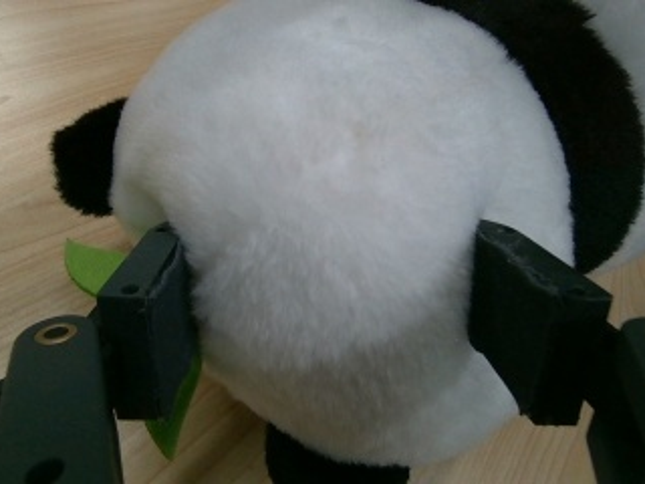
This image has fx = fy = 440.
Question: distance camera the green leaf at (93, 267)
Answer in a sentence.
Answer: Looking through the camera, the green leaf at (93, 267) is about 14 cm away.

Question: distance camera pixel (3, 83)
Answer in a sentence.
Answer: Looking through the camera, pixel (3, 83) is about 18 cm away.

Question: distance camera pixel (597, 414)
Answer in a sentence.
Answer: Looking through the camera, pixel (597, 414) is about 7 cm away.

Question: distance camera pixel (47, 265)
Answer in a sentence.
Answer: Looking through the camera, pixel (47, 265) is about 15 cm away.

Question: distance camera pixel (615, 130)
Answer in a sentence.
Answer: Looking through the camera, pixel (615, 130) is about 13 cm away.

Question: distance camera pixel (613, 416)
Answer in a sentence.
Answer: Looking through the camera, pixel (613, 416) is about 7 cm away.

